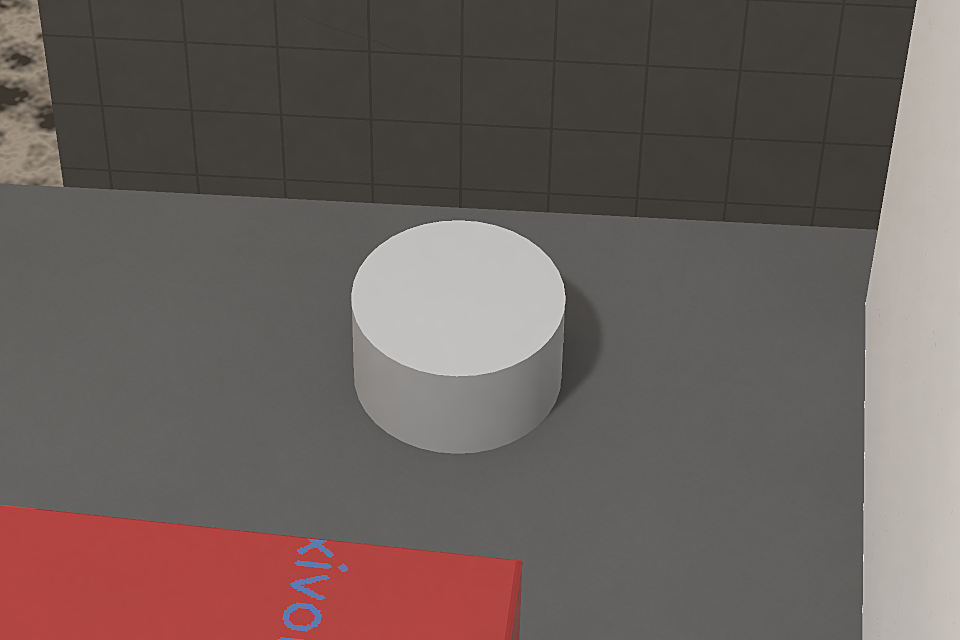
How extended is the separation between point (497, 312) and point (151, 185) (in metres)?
0.560

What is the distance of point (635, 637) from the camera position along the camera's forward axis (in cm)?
46.4

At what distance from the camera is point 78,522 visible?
371 millimetres

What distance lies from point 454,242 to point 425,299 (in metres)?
0.015

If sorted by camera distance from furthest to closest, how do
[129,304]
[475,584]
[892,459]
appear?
[129,304] → [892,459] → [475,584]

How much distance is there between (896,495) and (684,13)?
542 mm

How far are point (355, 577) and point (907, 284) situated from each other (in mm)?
118

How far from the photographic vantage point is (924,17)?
447mm

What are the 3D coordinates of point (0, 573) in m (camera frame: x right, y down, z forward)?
(-0.064, 0.034, 0.365)

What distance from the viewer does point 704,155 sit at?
3.281 feet

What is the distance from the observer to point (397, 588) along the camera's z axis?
0.365 meters

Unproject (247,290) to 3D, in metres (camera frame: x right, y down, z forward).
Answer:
(-0.044, -0.006, 0.518)

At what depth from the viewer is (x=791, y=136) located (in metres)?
0.990

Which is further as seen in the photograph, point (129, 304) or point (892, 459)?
point (129, 304)

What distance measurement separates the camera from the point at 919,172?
0.433m

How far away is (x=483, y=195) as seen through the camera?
40.24 inches

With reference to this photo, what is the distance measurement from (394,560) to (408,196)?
2.173ft

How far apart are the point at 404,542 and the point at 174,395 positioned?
55 mm

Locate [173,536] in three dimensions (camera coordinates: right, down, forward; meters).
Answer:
(-0.042, 0.029, 0.370)

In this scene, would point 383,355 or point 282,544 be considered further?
point 383,355

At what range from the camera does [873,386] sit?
1.591ft

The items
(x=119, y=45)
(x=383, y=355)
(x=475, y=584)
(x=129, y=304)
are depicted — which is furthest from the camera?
(x=119, y=45)

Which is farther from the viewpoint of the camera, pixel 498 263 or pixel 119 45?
pixel 119 45
